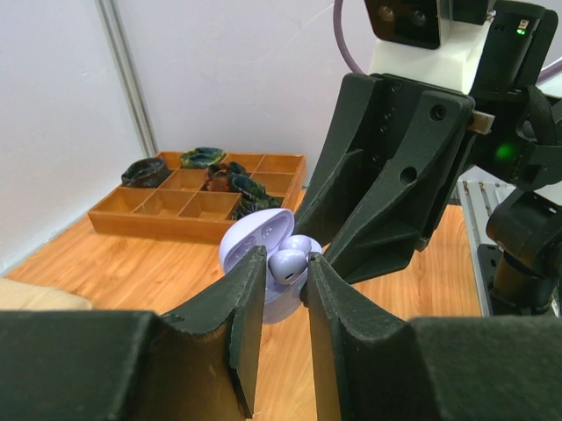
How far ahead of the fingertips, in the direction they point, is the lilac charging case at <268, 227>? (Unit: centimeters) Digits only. 1.9
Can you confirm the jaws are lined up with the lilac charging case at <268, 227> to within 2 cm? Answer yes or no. yes
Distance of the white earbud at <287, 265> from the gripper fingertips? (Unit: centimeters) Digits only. 0.4
